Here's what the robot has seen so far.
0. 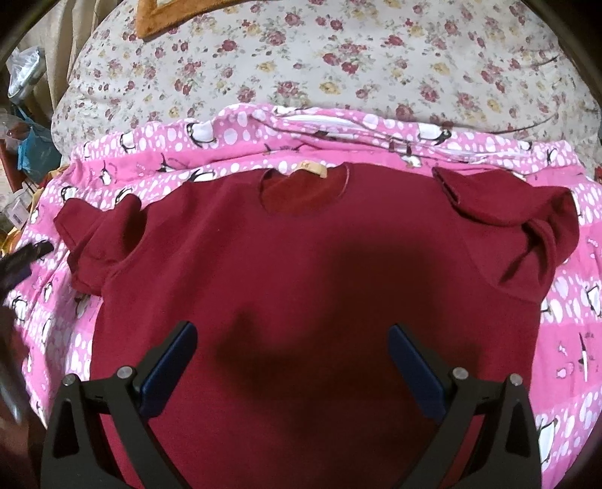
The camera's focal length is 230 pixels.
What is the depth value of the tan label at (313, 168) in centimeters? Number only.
24.9

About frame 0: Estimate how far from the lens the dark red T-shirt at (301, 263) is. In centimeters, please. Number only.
17.5

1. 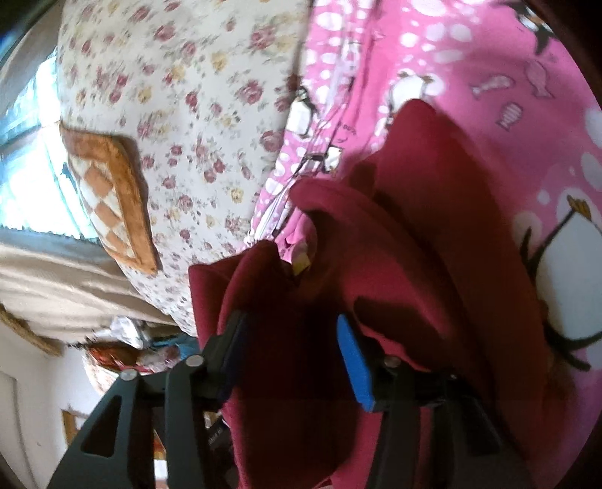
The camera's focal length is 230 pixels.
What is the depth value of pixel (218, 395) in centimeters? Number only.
6.5

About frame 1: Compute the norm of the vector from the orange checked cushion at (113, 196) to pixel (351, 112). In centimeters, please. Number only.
43.8

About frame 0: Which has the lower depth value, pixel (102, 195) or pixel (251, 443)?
pixel (251, 443)

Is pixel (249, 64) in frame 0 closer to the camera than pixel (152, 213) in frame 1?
yes

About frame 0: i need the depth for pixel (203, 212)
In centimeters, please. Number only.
22.8

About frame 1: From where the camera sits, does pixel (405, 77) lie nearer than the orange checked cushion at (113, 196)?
yes

